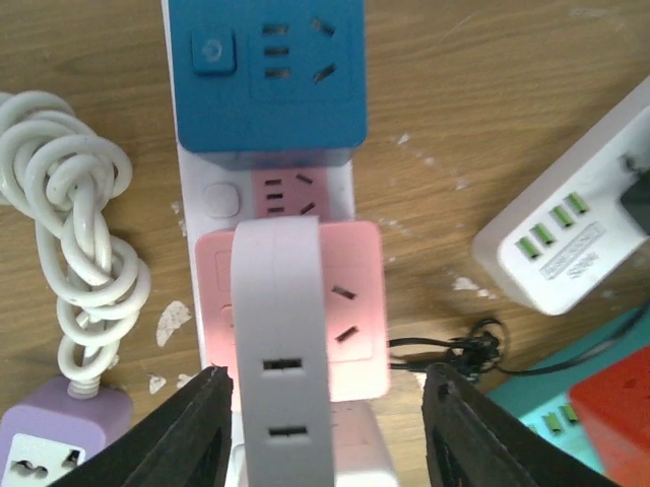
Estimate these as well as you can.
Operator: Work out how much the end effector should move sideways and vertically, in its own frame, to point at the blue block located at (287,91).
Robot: In the tool frame, pointing the fingers straight at the blue block located at (287,91) calls for a shift of 1.2 centimetres to the left and 6.3 centimetres up.
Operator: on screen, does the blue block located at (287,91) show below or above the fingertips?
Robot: In the picture, the blue block located at (287,91) is above the fingertips.
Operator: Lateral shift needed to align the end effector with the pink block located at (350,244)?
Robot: About 0.8 centimetres to the right.
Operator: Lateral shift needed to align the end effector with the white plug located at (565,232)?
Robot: About 11.5 centimetres to the right.
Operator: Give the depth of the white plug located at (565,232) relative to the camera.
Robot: The camera is 18.9 centimetres from the white plug located at (565,232).
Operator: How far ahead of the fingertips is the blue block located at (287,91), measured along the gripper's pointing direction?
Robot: Approx. 5.8 centimetres.
